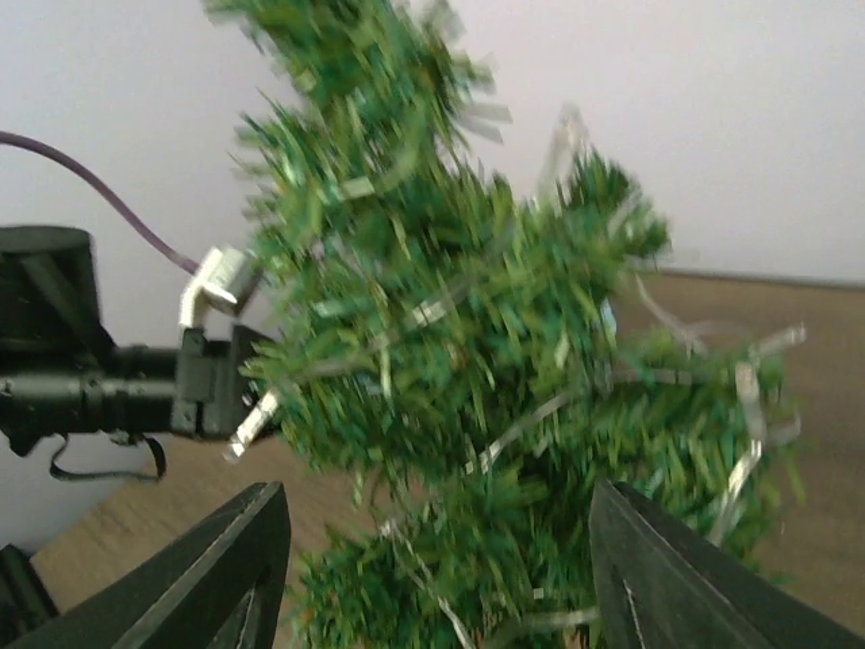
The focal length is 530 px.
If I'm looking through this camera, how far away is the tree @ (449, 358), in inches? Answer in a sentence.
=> The tree @ (449, 358) has a depth from the camera of 5.2 inches.
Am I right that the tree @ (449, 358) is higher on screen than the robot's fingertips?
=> Yes.
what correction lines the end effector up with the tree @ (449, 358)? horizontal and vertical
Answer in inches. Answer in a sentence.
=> To line the gripper up with the tree @ (449, 358), it should move 0.1 inches to the right and 0.3 inches up.
